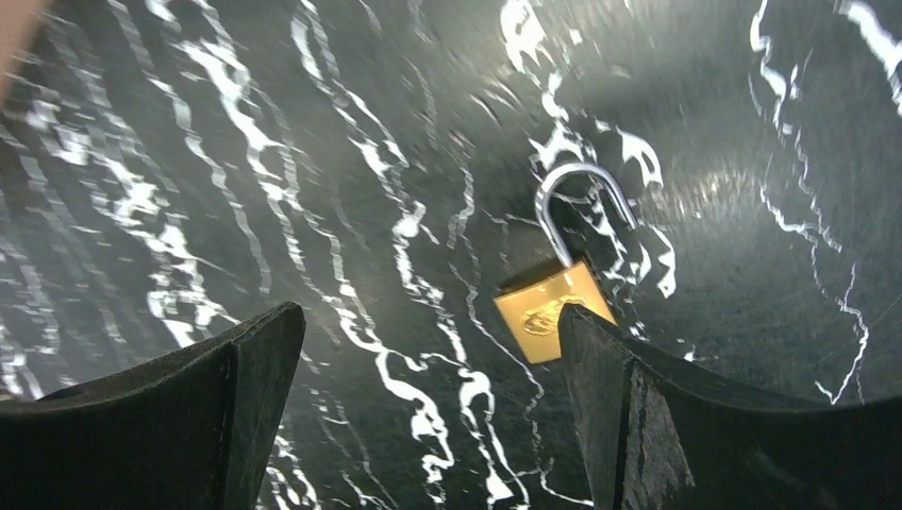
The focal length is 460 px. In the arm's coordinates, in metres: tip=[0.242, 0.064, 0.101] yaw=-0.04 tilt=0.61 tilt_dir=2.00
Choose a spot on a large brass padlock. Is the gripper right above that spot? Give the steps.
Large brass padlock: at (531, 302)
Where the gripper would land: (489, 236)
Offset right in the image ≈ 0.024 m
Offset up in the image ≈ -0.026 m
Image right, in the arm's axes = (cos(yaw), sin(yaw)) = (cos(-0.04), sin(-0.04)) = (0.999, -0.040)
Image up, in the arm's axes = (-sin(yaw), cos(yaw)) = (0.040, 0.999)
Move = offset right * image right + offset up * image up = 0.024 * (0.999, -0.040) + (-0.026) * (0.040, 0.999) = (0.023, -0.027) m
New position = tip + move = (0.242, 0.064) + (0.023, -0.027) = (0.265, 0.037) m
Length of the move = sqrt(0.023^2 + (-0.027)^2) = 0.035 m
Lined up (within 0.02 m)? 0.035 >= 0.02, so no
